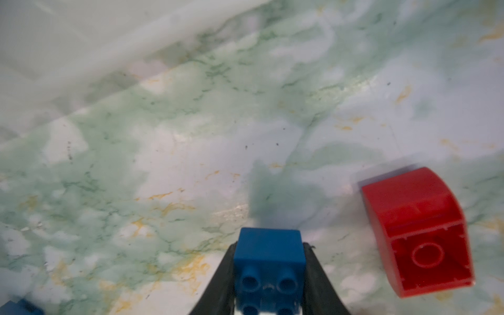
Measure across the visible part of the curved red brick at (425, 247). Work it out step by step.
True size ~ 5.8 cm
Edge pixels: (402, 173), (439, 291)
Size in the image = sqrt((439 - 402)**2 + (291 - 173)**2) = 124 px
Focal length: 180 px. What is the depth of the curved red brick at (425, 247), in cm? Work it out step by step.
Distance from the camera = focal length * true size / size in the image = 180 * 5.8 / 124 = 8.4 cm
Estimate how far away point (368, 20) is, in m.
0.079
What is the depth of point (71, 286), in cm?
15.3
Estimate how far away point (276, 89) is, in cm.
9.1
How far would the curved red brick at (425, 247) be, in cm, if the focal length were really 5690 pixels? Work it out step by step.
Distance from the camera = focal length * true size / size in the image = 5690 * 5.8 / 124 = 266.1 cm
